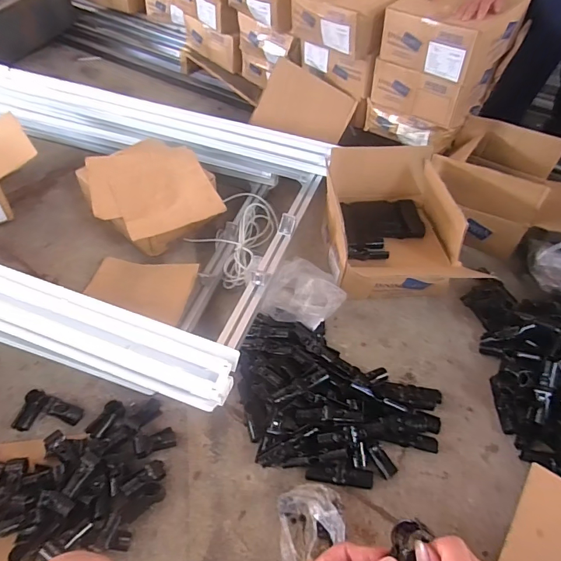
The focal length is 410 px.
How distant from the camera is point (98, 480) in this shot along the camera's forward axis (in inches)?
29.79

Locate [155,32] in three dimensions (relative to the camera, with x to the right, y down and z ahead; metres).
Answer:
(-0.669, -1.324, 2.207)

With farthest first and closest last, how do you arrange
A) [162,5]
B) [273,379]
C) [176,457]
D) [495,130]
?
[162,5]
[495,130]
[273,379]
[176,457]

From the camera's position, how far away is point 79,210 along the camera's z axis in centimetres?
124.6

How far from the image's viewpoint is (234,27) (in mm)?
1545

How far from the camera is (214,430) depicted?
2.802ft

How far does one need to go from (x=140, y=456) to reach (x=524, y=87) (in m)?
1.60

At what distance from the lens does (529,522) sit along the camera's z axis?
658 millimetres

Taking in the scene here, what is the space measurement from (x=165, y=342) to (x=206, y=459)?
248mm

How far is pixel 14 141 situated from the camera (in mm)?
1214

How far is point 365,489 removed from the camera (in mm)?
783

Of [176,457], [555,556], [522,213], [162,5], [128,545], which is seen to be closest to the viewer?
[555,556]

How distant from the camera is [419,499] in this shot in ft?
2.59

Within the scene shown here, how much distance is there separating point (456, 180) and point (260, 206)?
22.70 inches

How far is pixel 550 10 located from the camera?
1279mm

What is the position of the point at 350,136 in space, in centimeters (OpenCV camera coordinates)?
(27.7, -56.8, 162.4)

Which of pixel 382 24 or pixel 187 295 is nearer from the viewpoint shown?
pixel 187 295

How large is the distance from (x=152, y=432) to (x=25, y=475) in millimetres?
230

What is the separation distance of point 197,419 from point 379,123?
3.540 ft

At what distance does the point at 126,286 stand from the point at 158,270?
9.3 centimetres

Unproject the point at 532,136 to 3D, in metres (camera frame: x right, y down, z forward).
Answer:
(0.773, -0.440, 1.264)

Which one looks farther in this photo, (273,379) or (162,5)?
(162,5)

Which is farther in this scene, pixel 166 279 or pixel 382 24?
pixel 382 24
